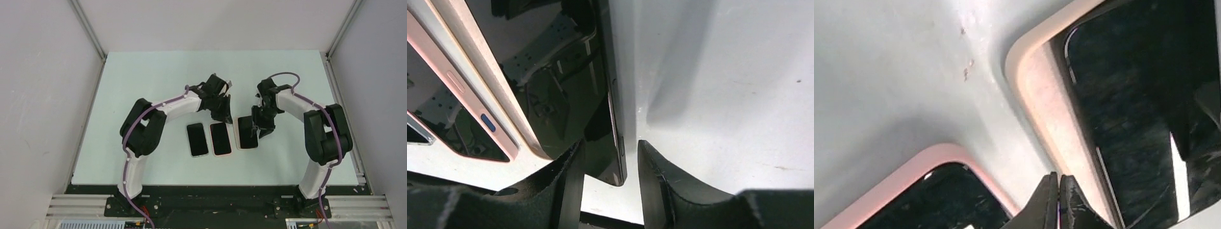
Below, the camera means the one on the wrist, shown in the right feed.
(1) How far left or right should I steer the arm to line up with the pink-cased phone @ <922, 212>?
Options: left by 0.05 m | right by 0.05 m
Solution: left by 0.05 m
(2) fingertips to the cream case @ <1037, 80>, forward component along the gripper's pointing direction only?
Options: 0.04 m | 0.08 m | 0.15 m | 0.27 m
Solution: 0.04 m
